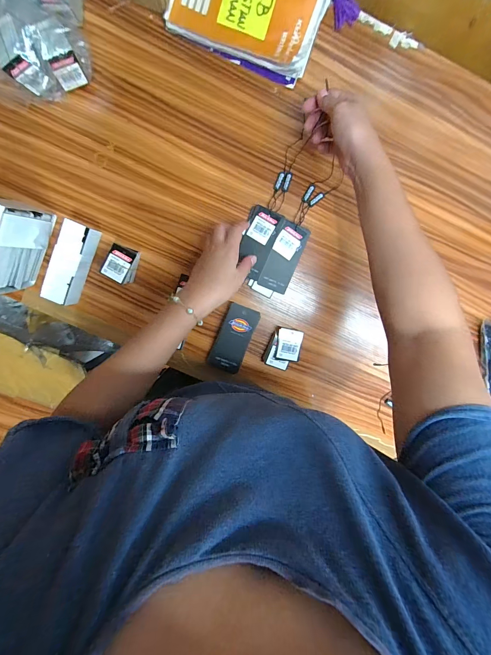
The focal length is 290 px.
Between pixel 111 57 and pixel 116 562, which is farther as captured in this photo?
pixel 111 57

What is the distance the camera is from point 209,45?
0.422 m

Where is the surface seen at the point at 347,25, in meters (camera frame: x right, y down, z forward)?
(0.148, -0.439, 0.424)

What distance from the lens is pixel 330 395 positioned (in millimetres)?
512

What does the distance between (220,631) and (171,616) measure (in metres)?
0.024

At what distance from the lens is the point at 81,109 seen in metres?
0.430

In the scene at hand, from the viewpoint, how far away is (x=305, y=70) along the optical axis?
43.3 centimetres

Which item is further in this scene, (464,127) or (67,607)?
(464,127)

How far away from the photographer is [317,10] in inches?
15.96

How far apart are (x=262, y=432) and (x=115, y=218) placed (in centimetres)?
40.3

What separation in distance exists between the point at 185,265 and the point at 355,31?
1.382 feet

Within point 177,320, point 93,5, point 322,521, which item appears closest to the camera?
point 322,521

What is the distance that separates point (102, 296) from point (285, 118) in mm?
398

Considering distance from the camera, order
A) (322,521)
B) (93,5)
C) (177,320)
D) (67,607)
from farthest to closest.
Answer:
(93,5) → (177,320) → (322,521) → (67,607)

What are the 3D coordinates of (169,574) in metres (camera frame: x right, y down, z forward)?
(-0.039, 0.127, 0.150)

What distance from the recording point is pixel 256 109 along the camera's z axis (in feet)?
1.439

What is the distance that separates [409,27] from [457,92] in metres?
0.118

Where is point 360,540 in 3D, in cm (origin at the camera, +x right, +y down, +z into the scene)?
(6.8, 12.6, 17.3)

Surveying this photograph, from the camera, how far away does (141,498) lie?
18.1cm

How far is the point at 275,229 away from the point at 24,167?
0.392 m

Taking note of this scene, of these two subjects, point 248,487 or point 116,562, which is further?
point 248,487

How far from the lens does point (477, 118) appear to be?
448 mm

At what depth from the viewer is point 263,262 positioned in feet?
1.540
